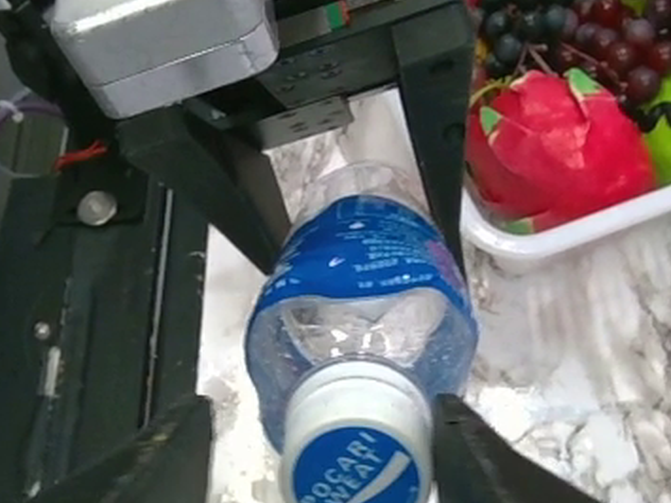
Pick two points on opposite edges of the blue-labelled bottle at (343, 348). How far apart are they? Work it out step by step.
True span: about 5.3 cm
Edges: (252, 319), (461, 385)
Span in the image = sqrt((461 - 252)^2 + (385 - 319)^2) = 219 px
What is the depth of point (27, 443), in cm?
48.6
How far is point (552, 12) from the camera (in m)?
0.47
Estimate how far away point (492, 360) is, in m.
0.48
